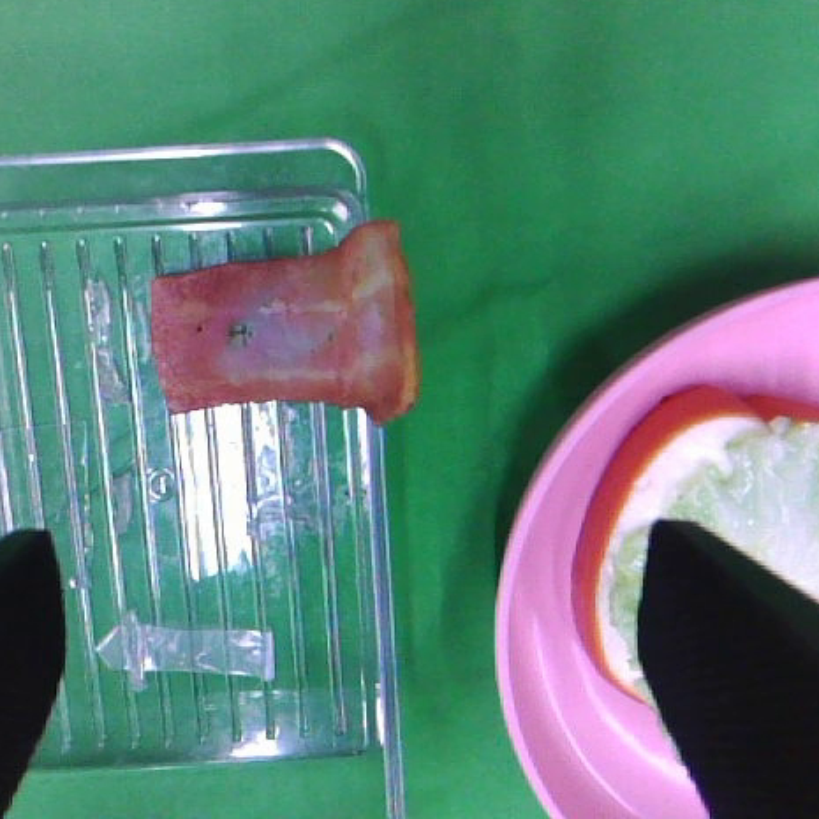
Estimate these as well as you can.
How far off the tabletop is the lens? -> 26.0 cm
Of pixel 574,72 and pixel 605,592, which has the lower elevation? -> pixel 574,72
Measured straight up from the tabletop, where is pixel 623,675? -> 2.2 cm
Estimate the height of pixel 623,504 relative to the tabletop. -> 2.1 cm
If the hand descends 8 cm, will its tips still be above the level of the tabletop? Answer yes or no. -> yes
